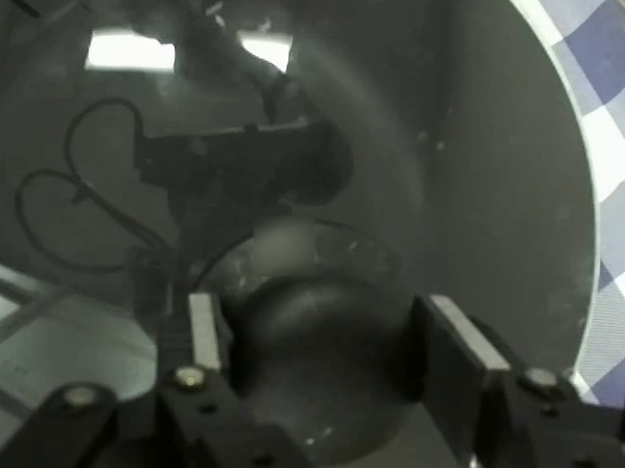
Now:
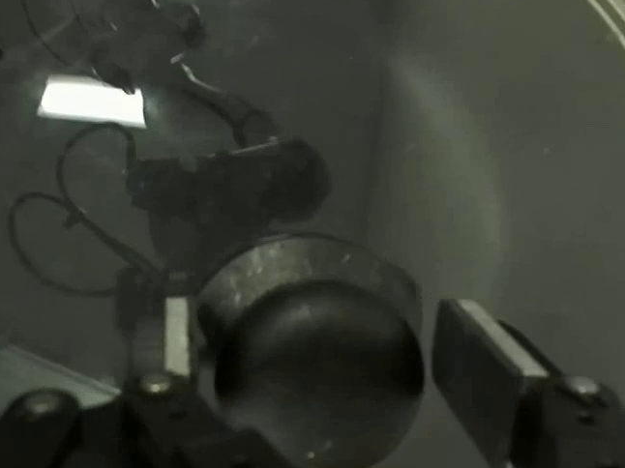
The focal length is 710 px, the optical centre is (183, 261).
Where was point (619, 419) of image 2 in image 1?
on the gripper
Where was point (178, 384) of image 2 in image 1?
on the gripper
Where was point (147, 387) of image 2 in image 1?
on the gripper
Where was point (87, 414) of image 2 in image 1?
on the gripper
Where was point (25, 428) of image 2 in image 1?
on the gripper
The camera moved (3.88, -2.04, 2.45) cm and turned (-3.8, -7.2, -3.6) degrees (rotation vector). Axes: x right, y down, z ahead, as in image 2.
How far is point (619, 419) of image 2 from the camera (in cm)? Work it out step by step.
In image 1: it moves with the camera, so can't triangulate
Depth: about 11.6 cm
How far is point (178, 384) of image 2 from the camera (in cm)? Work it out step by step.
In image 1: it moves with the camera, so can't triangulate
Depth: about 12.3 cm
